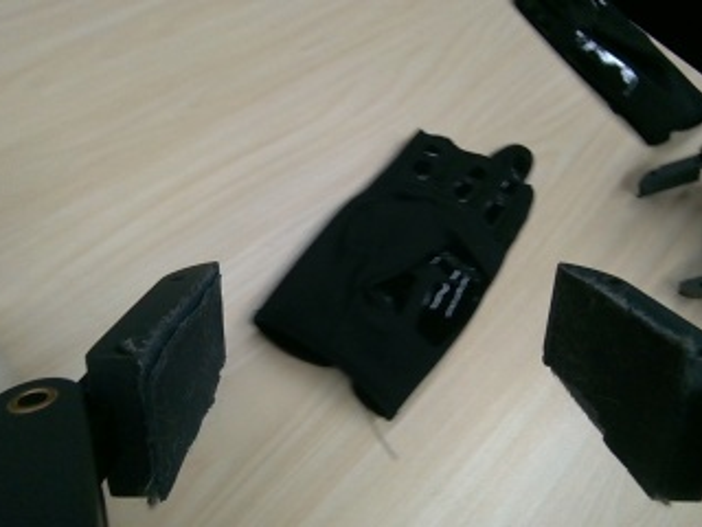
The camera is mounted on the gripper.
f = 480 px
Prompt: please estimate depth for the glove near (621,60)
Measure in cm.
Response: 40.5 cm

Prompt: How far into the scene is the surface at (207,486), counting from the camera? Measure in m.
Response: 0.221 m

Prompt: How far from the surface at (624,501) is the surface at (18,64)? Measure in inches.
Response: 17.6 in

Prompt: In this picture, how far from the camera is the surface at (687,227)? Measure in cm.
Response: 36.0 cm

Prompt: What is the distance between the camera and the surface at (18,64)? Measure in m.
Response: 0.301 m

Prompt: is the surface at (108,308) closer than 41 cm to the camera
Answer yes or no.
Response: yes

